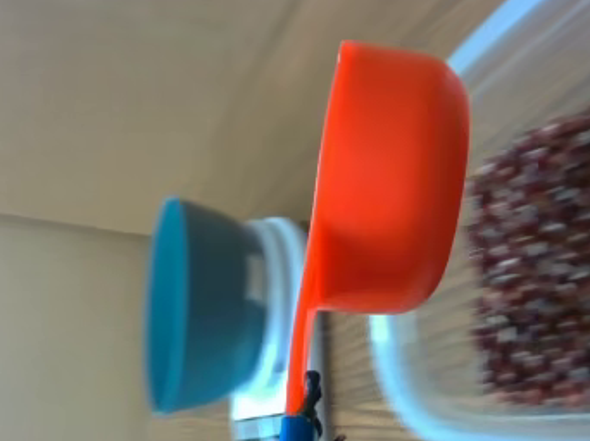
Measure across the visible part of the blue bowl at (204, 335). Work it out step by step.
True size ≈ 13.7 cm
Edges: (202, 404), (210, 211)
Apparent size = √((210 − 202)² + (404 − 211)²) = 193 px
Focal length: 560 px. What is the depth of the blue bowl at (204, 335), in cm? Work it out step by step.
Distance = focal length × true size ÷ apparent size = 560 × 13.7 ÷ 193 = 39.8 cm
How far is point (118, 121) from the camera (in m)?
0.730
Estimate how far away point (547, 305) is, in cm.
17.6
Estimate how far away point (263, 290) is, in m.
0.394
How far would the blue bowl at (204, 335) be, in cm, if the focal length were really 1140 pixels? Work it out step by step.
Distance = focal length × true size ÷ apparent size = 1140 × 13.7 ÷ 193 = 80.9 cm
